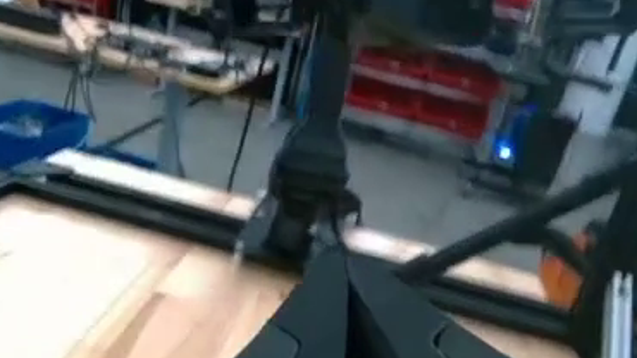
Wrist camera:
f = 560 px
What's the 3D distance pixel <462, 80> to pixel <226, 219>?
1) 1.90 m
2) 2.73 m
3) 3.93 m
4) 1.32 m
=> 3)
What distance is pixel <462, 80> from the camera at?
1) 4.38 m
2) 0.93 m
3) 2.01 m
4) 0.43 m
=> 1)
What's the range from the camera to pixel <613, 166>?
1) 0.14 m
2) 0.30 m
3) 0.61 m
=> 3)
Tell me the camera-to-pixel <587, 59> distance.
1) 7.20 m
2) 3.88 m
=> 2)
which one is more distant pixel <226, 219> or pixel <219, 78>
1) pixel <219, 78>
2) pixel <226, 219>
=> 1)
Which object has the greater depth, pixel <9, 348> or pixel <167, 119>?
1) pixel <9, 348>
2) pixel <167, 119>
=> 2)
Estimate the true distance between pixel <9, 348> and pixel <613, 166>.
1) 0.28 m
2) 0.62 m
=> 2)
